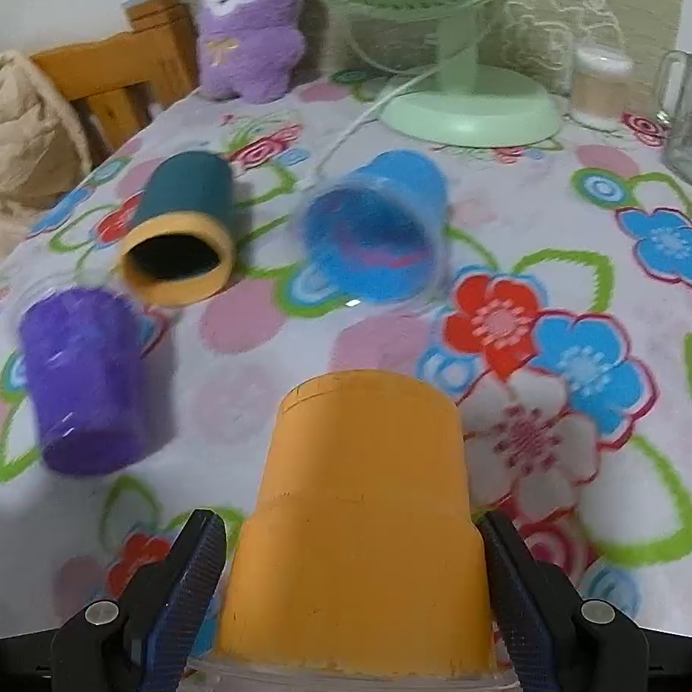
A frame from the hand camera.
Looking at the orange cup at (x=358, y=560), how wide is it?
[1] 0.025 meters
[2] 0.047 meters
2
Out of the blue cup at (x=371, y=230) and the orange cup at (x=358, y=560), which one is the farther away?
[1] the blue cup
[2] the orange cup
1
